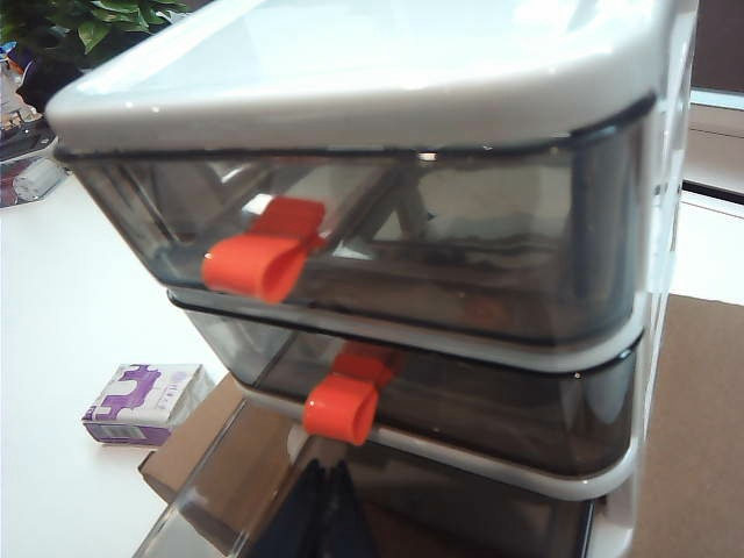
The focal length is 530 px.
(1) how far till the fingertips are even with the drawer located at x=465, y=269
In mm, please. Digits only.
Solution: 19
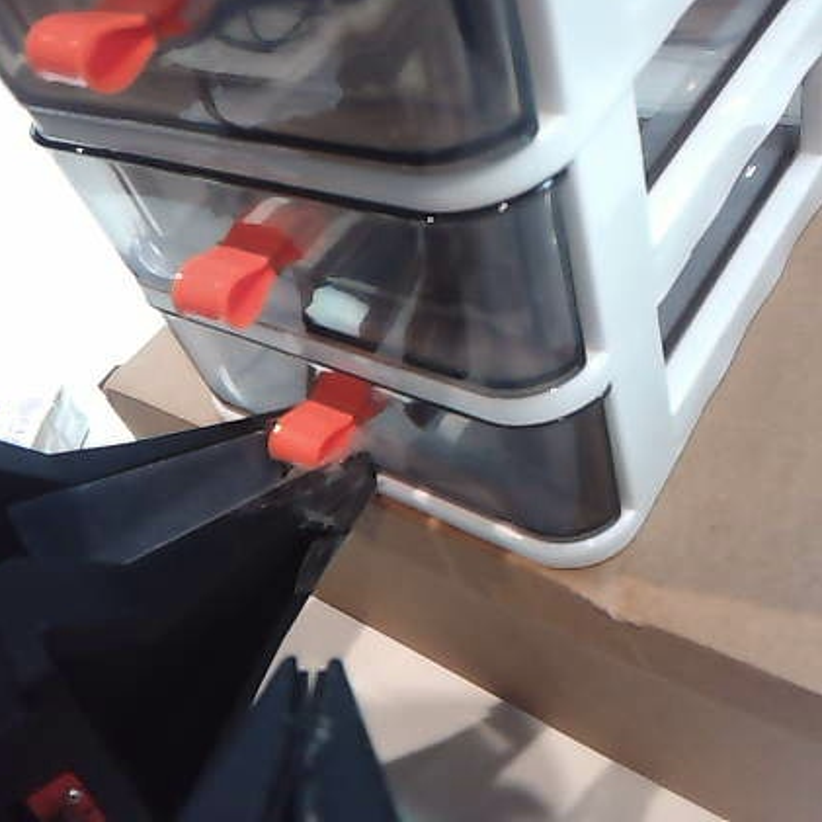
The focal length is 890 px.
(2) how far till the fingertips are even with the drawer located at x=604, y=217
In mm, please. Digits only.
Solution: 76
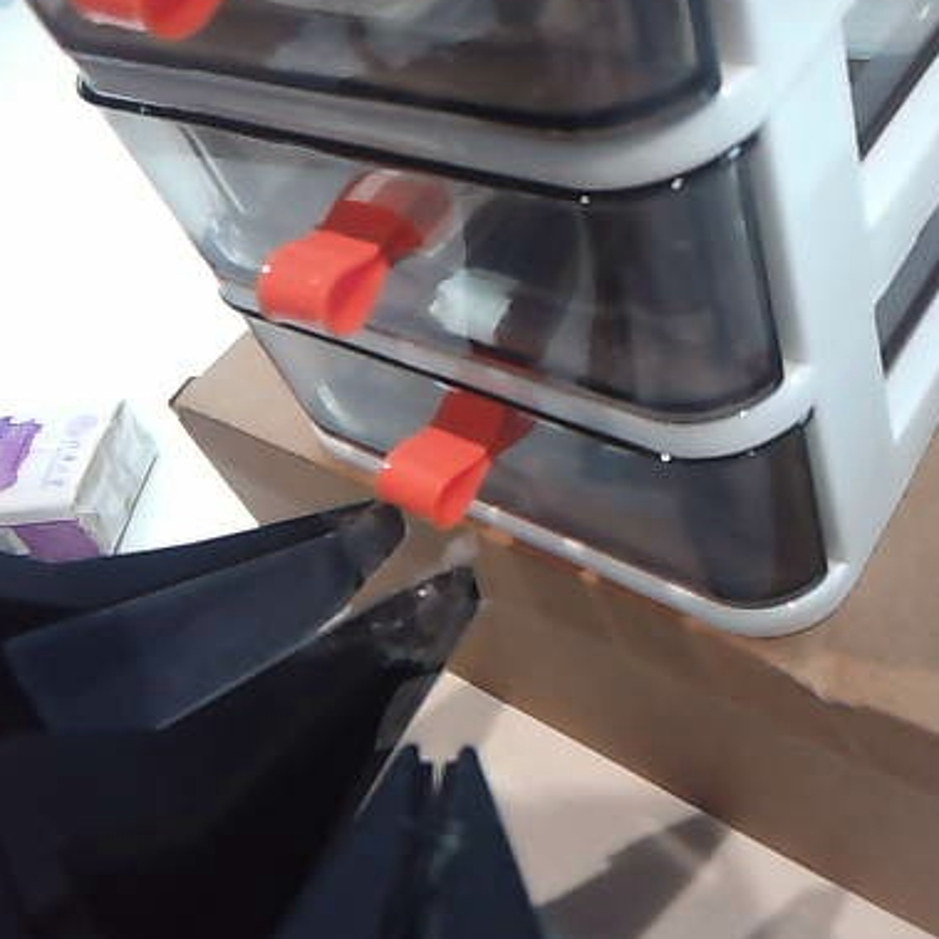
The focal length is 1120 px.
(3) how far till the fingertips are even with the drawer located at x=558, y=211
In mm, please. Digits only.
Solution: 76
